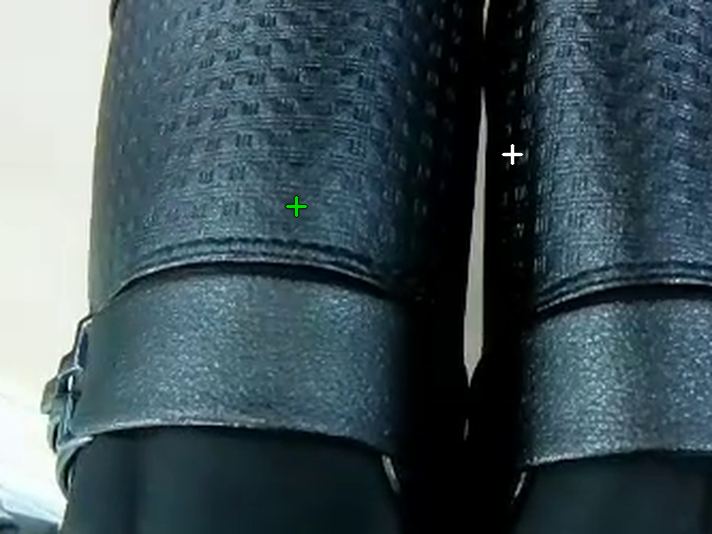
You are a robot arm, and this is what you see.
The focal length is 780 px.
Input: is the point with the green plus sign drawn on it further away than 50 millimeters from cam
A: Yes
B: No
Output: A
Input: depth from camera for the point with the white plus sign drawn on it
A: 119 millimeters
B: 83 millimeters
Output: A
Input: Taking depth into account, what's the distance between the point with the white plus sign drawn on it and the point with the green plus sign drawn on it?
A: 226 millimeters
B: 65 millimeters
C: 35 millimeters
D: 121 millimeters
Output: C
